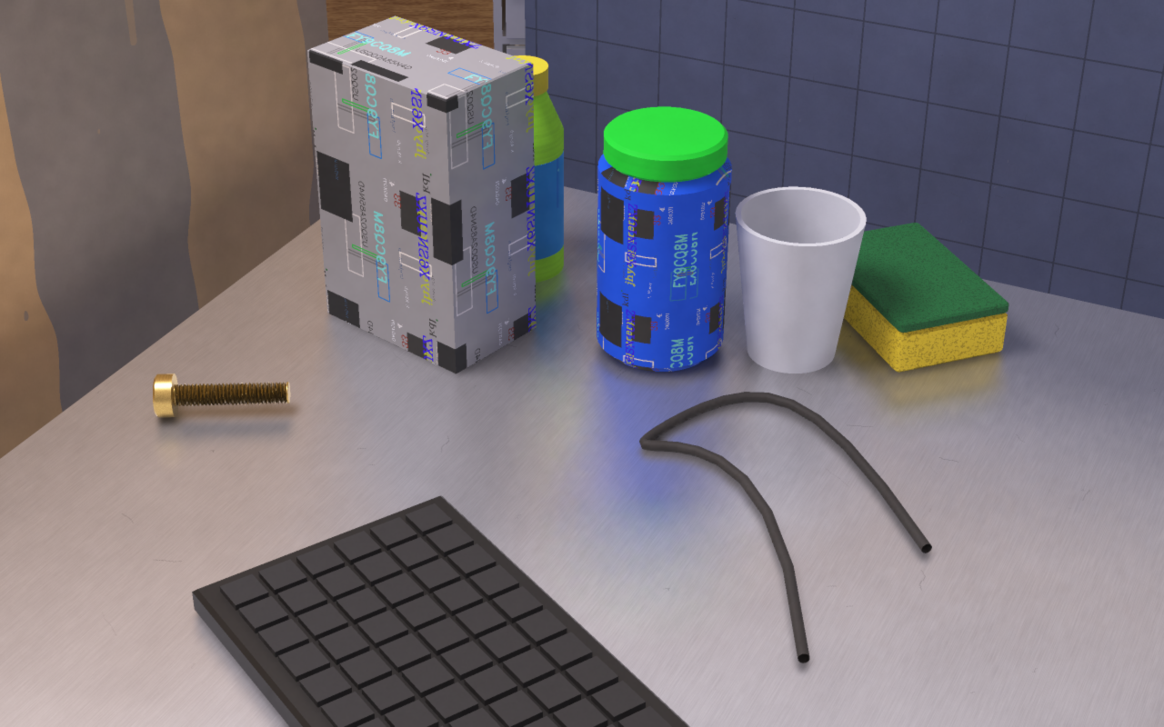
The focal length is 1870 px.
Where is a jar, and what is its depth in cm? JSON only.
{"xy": [662, 238], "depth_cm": 96.9}
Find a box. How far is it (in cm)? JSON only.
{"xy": [426, 189], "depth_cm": 96.8}
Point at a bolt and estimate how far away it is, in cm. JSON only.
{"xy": [212, 394], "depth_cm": 97.2}
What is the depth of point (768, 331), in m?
1.005
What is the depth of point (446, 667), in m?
0.790
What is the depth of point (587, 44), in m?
1.379
